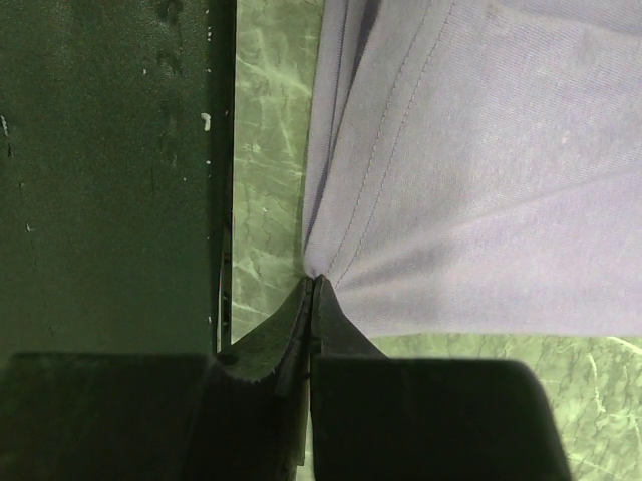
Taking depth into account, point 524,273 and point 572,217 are 3cm apart.
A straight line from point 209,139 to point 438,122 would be 8cm long.
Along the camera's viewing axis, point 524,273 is 16cm out.
